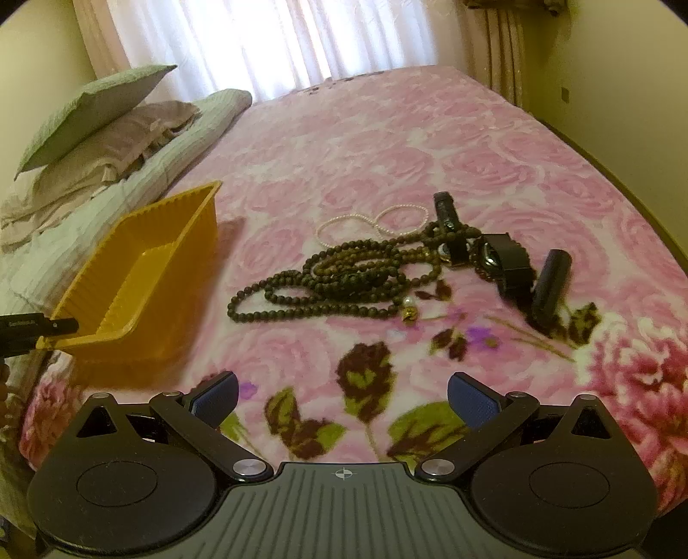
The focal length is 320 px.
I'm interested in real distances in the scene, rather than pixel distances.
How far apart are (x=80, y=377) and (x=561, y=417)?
43.1cm

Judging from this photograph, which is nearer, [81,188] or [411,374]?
[411,374]

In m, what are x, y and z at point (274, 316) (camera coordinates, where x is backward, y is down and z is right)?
(-0.273, 0.017, -0.059)

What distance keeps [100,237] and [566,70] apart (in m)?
2.161

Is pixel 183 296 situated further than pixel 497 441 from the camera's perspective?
Yes

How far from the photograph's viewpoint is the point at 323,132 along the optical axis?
65.1 cm

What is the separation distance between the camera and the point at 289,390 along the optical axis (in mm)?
219

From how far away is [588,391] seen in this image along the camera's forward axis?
15.5 cm

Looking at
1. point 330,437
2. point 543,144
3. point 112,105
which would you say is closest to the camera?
point 330,437

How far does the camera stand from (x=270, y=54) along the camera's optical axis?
1.431m

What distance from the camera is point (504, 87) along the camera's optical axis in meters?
1.443

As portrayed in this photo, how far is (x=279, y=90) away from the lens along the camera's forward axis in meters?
1.610

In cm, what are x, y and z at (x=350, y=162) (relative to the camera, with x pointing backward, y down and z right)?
(-48.1, -21.3, 1.2)

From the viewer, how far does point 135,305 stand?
13.87 inches

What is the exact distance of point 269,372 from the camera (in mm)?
234

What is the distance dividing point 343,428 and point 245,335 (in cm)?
12.6

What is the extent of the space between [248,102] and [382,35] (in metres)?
0.876
